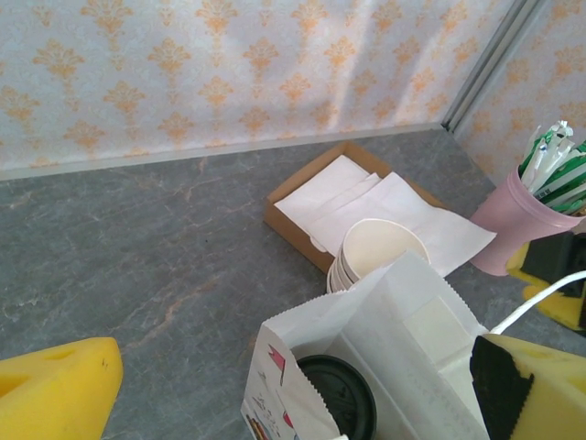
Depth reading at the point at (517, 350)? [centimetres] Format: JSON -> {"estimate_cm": 7.8}
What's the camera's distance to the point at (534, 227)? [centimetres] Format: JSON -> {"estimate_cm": 49.3}
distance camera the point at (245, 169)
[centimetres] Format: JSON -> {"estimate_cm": 63.7}
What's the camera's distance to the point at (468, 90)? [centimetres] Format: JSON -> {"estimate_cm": 79.0}
